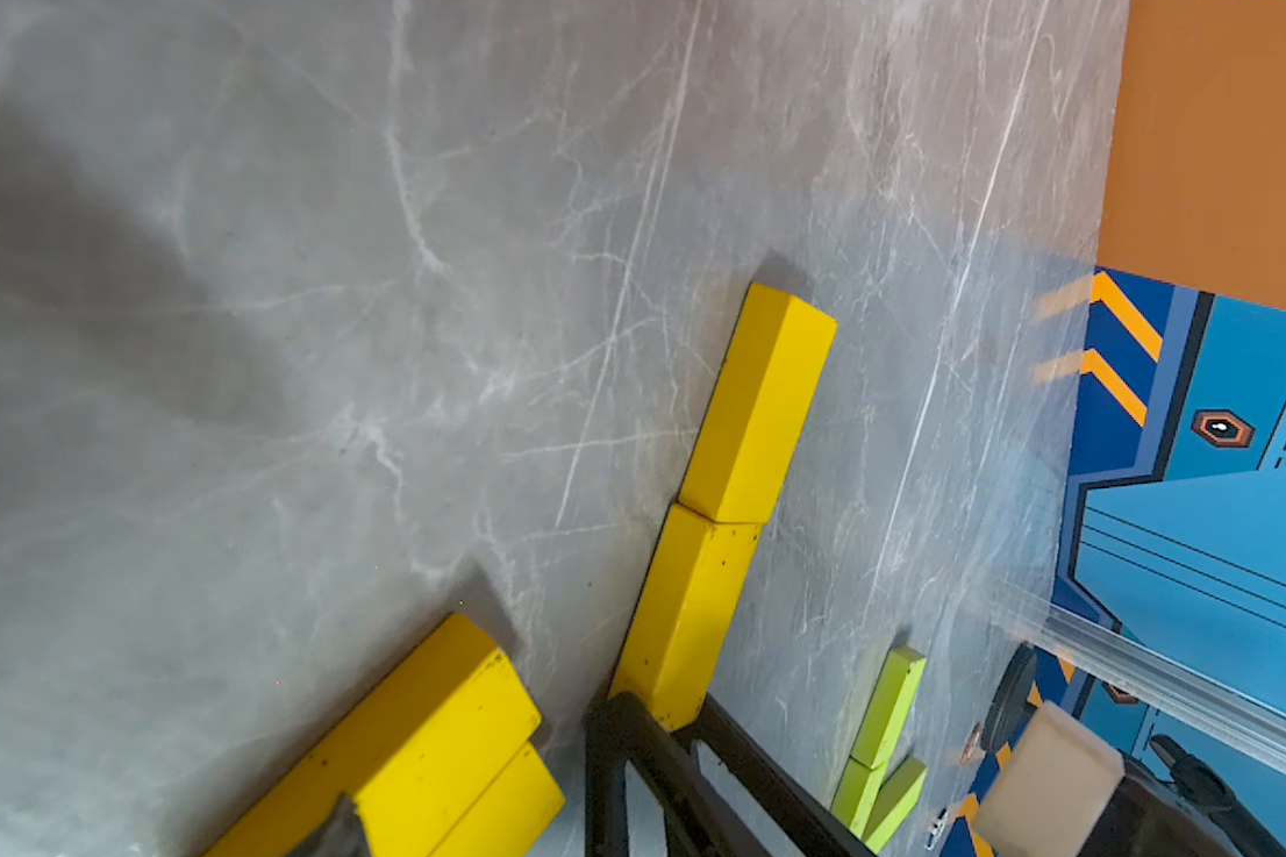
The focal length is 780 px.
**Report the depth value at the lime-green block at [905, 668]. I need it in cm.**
43.2 cm.

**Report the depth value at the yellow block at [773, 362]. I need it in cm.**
20.8 cm.

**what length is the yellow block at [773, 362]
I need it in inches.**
2.3 in.

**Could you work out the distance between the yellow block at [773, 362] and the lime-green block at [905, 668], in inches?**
10.9 in.

